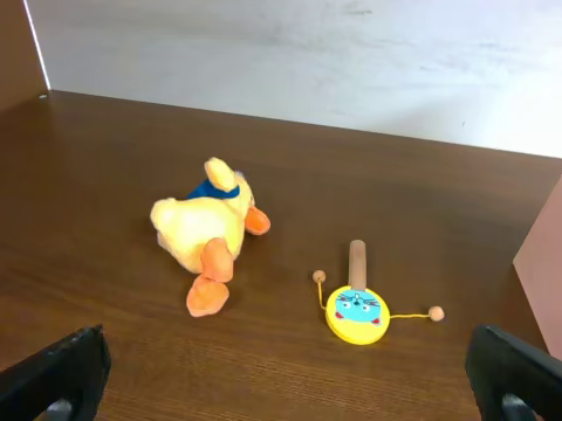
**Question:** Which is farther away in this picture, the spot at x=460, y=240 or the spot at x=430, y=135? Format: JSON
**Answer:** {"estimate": "spot at x=430, y=135"}

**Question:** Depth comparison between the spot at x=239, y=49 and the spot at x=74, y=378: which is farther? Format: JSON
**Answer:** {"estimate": "spot at x=239, y=49"}

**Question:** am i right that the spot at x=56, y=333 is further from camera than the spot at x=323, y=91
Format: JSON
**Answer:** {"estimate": false}

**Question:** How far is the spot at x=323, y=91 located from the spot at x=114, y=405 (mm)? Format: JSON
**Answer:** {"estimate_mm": 488}

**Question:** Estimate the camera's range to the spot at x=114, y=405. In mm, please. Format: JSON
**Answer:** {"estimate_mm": 239}

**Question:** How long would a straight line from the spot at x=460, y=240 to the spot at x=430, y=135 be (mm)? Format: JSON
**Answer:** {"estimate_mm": 249}

